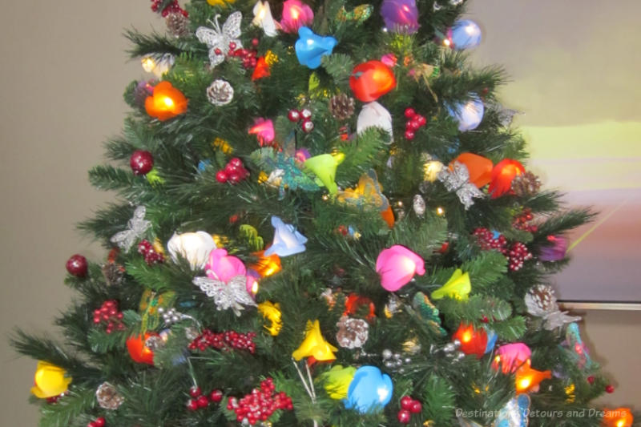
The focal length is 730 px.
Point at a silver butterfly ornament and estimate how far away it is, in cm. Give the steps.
Position in the image: (227, 292)
Edges: (193, 281), (255, 304)
Size in the image = sqrt((255 - 193)^2 + (304 - 281)^2) = 66 px
True size ≈ 8.7 cm
Distance from the camera = focal length * true size / size in the image = 730 * 8.7 / 66 = 96.2 cm
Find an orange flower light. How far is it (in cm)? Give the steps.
Position in the image: (165, 102)
Edges: (145, 106), (186, 98)
Size in the image = sqrt((186 - 145)^2 + (106 - 98)^2) = 42 px
True size ≈ 6.1 cm
Distance from the camera = focal length * true size / size in the image = 730 * 6.1 / 42 = 106.0 cm
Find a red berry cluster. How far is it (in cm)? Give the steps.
Position in the image: (224, 341)
Edges: (191, 341), (253, 341)
Size in the image = 253 - 191 = 62 px
True size ≈ 8.4 cm
Distance from the camera = focal length * true size / size in the image = 730 * 8.4 / 62 = 98.9 cm
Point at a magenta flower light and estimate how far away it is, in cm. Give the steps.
Position in the image: (398, 267)
Edges: (379, 274), (421, 258)
Size in the image = sqrt((421 - 379)^2 + (274 - 258)^2) = 45 px
True size ≈ 6.0 cm
Distance from the camera = focal length * true size / size in the image = 730 * 6.0 / 45 = 97.3 cm
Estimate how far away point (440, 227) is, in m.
0.989
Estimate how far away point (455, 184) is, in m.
1.092
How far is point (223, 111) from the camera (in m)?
1.067
